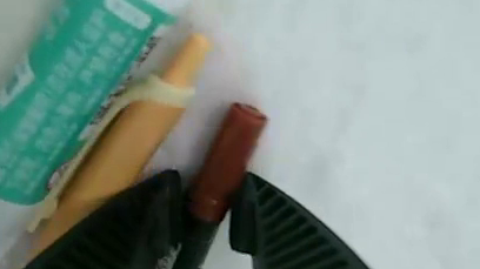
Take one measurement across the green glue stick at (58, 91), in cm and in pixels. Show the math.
Real size ≈ 1.8 cm
Edges: (17, 65), (99, 117)
Apparent size = √((99 - 17)² + (117 - 65)²) = 97 px
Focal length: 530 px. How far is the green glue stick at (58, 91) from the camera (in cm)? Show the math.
Depth = focal length · real size / apparent size = 530 · 1.8 / 97 = 9.8 cm
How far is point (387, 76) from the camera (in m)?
0.122
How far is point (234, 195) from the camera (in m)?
0.128
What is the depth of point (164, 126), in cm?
11.6
